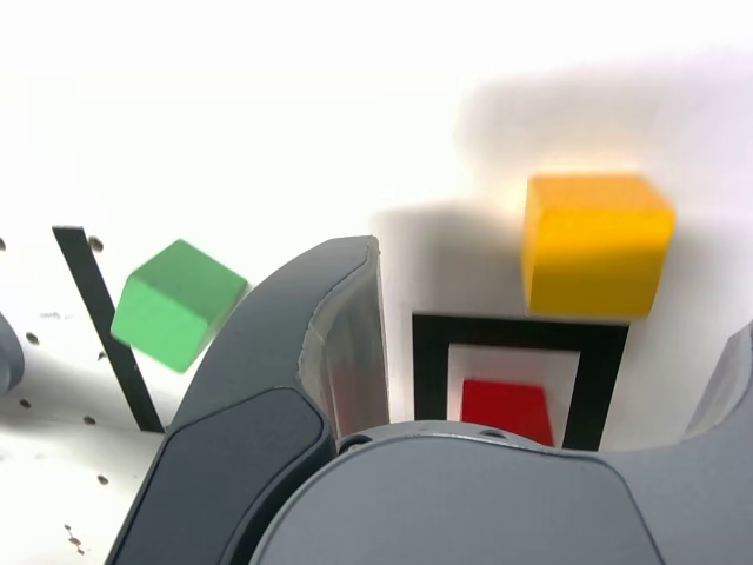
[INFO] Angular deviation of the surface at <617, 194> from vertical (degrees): 1
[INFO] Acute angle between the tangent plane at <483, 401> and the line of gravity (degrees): 6
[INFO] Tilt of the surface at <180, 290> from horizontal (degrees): 90
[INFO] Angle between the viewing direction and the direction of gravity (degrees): 31
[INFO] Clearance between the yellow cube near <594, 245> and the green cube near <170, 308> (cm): 13.0
